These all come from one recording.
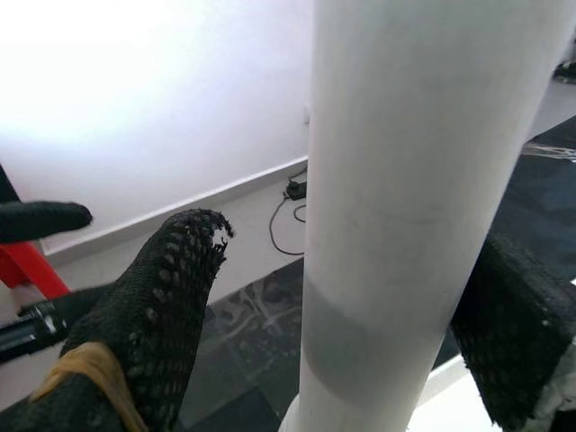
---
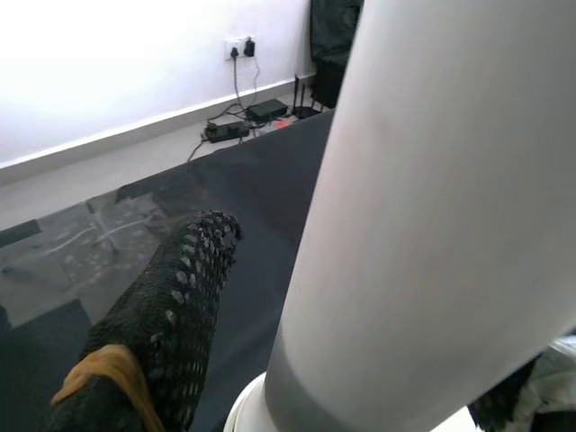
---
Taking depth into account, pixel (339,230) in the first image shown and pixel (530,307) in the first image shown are 3.3 centimeters apart.
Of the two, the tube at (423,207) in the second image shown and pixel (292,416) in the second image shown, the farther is pixel (292,416) in the second image shown.
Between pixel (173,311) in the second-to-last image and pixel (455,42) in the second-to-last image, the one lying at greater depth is pixel (173,311) in the second-to-last image.
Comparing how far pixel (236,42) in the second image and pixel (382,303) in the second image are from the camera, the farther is pixel (236,42) in the second image.
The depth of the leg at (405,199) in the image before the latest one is 5.1 centimeters.
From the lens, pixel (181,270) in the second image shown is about 7.0 centimeters away.
